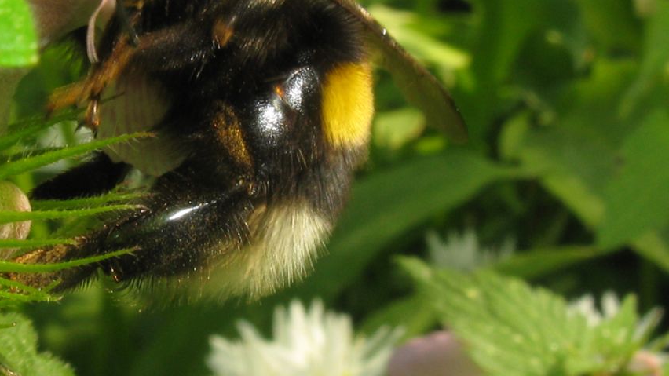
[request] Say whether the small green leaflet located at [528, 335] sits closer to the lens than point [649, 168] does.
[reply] yes
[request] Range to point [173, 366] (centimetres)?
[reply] 30.4
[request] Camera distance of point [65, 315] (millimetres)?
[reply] 315
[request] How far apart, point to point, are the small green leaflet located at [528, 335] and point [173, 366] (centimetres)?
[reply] 9.8
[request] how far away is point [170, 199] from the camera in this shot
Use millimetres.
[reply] 172
